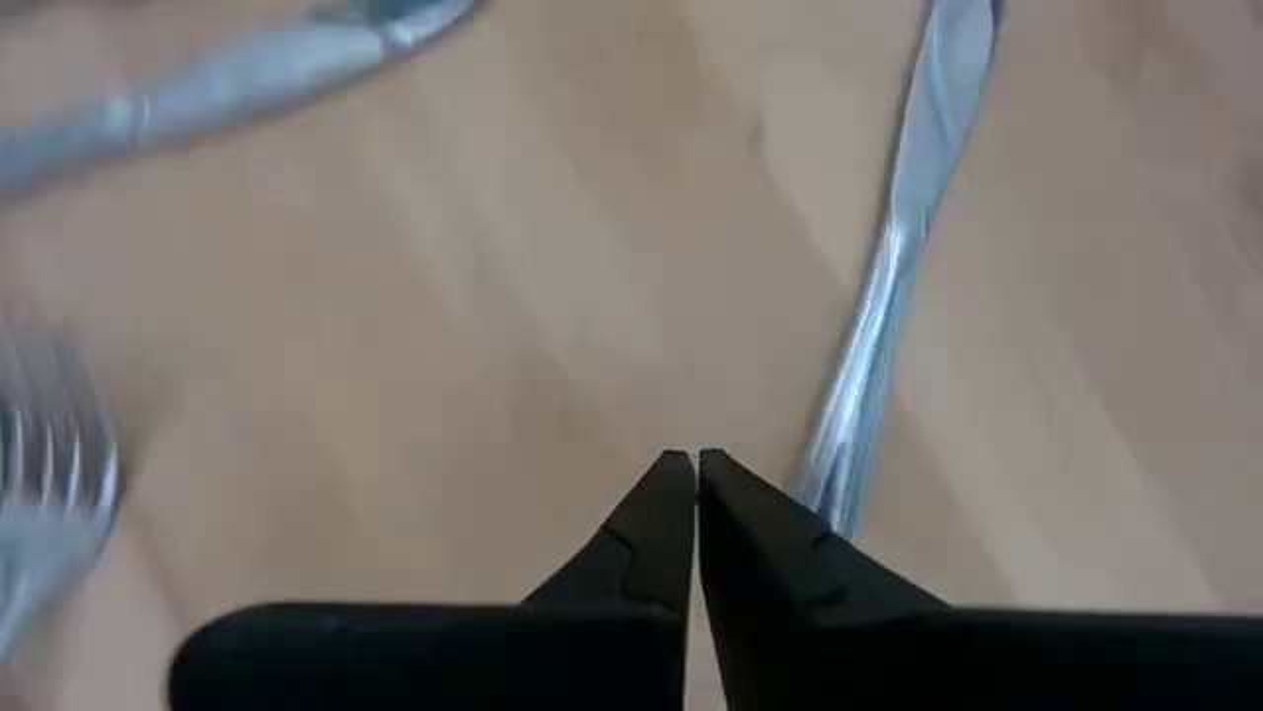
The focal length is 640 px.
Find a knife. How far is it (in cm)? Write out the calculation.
Position in the image: (279, 68)
Edges: (220, 49), (248, 123)
Apparent size = sqrt((248 - 220)^2 + (123 - 49)^2) = 79 px
Physical size: about 2.2 cm
Depth = focal length * physical size / apparent size = 640 * 2.2 / 79 = 17.8 cm
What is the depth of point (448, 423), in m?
0.164
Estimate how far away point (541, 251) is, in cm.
16.8
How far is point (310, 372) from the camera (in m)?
0.164
